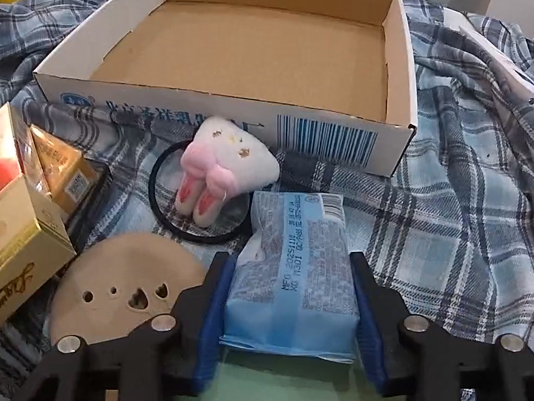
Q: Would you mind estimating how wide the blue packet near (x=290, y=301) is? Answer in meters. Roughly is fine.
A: 0.04 m
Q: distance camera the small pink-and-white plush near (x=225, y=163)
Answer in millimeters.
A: 142 mm
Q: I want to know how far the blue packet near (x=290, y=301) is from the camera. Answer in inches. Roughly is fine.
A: 4 in
